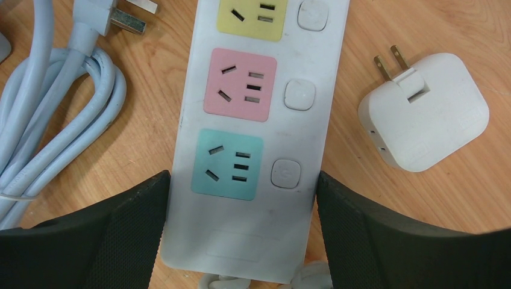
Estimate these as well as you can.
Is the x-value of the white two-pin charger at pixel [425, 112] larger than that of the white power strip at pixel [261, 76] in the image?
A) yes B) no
A)
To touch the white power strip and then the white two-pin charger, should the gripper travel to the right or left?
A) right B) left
A)
